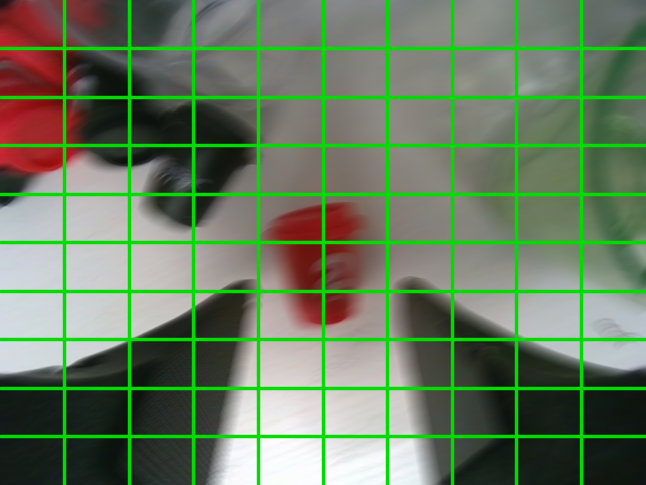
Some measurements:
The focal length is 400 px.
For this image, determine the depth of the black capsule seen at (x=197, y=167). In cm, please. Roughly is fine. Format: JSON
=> {"estimate_cm": 15}
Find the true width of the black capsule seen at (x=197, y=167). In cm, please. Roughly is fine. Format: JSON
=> {"estimate_cm": 3}
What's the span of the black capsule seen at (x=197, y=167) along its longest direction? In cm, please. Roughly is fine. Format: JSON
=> {"estimate_cm": 5}
